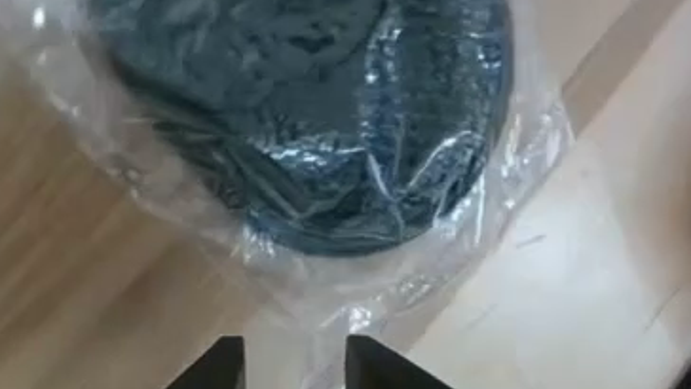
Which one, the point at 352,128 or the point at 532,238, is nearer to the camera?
the point at 352,128

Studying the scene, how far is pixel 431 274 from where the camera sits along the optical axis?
5.85 inches

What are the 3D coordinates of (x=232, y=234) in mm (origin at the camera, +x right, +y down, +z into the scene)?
(-22, 8, 116)

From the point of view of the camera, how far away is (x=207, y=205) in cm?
11.2

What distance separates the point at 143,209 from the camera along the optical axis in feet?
0.345

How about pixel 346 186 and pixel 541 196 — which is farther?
pixel 541 196

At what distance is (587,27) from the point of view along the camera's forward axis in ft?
0.531

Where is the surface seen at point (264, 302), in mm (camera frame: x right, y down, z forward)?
(-17, 22, 123)

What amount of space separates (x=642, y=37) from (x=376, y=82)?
0.290ft

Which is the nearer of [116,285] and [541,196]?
[116,285]

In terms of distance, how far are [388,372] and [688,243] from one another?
157 millimetres

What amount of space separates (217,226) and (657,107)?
0.132 meters

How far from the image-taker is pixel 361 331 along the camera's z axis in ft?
0.457

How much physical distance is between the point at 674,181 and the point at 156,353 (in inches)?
6.31

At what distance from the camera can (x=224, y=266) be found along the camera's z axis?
117 millimetres

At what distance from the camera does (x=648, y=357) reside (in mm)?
212

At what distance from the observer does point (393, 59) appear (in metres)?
0.124
